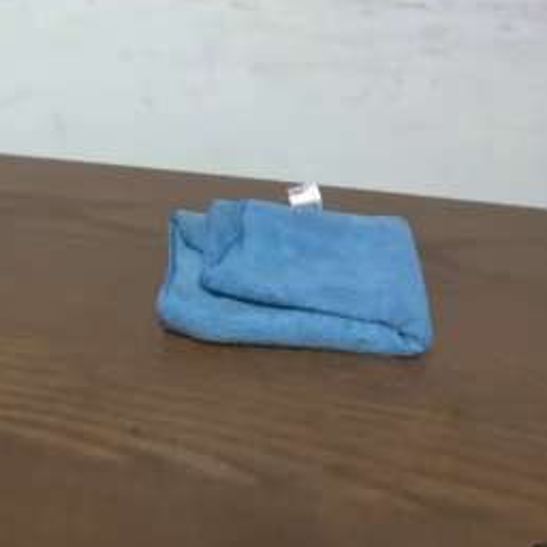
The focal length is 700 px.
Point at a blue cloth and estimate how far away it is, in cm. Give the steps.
Pixel: (287, 276)
Endpoints: (170, 266), (423, 285)
Apparent span = sqrt((423 - 170)**2 + (285 - 266)**2) = 254 px
Real span ~ 15.5 cm
Depth = focal length * real span / apparent span = 700 * 15.5 / 254 = 42.7 cm
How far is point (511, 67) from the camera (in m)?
0.549
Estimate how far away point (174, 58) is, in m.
0.601
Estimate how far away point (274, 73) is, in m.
0.590
